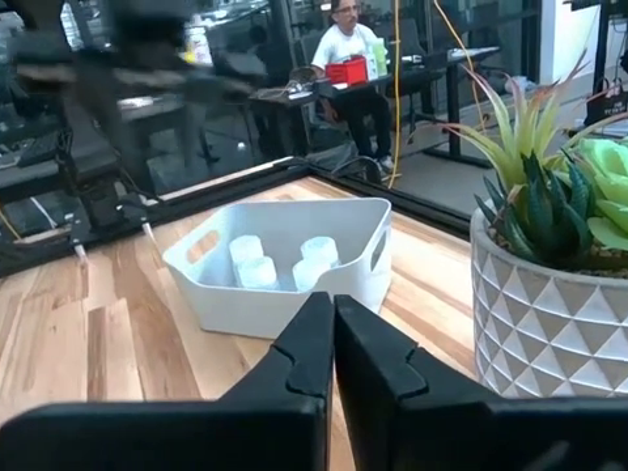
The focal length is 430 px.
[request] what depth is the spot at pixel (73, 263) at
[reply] 63.8 centimetres
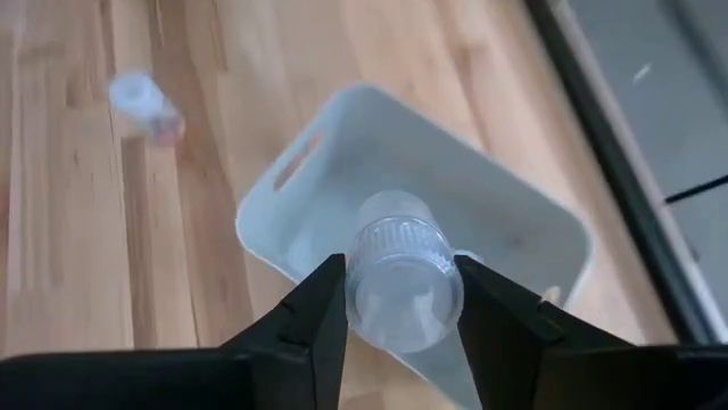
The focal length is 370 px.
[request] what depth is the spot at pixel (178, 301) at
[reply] 28.5 centimetres
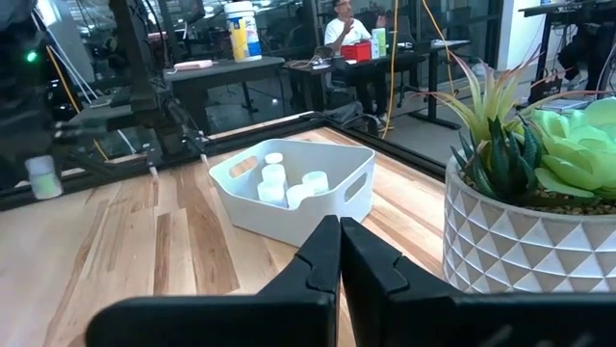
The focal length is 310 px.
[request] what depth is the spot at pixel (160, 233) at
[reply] 45.4 centimetres
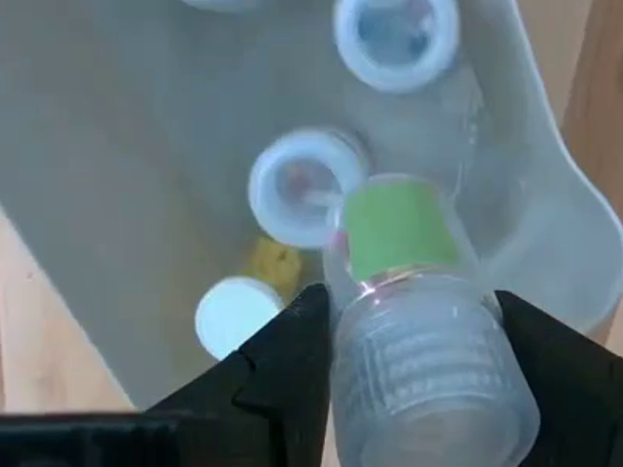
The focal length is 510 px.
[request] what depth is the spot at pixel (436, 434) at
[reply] 7.7 centimetres
